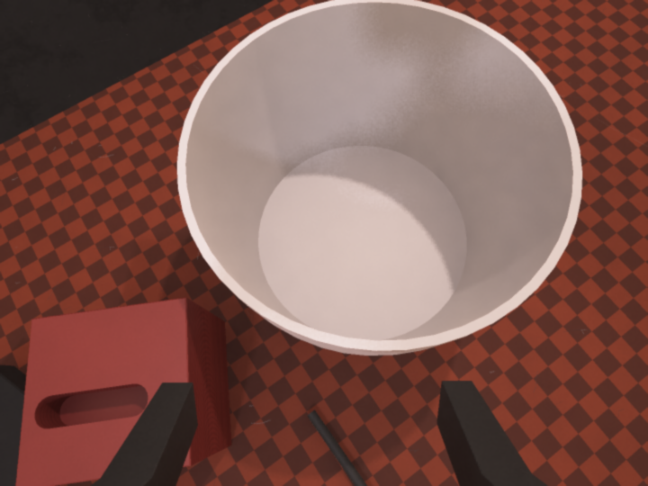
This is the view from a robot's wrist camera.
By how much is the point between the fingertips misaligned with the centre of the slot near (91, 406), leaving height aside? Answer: Approx. 4.0 inches
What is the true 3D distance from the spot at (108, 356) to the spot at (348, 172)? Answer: Approx. 7.3 inches
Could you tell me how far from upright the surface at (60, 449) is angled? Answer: Approx. 90°
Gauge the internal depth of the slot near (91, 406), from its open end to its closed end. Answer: Approx. 0.7 inches
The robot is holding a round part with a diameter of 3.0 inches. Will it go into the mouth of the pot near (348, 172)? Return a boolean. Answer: True
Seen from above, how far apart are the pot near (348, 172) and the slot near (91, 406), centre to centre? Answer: Approx. 6.4 inches
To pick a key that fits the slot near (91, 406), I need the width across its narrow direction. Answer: Approx. 0.5 inches
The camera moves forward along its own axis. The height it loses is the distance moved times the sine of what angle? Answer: Approx. 70°
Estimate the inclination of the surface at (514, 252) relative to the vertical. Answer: Approx. 5°
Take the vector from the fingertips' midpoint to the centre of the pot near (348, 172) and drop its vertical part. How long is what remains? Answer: Approx. 4.1 inches
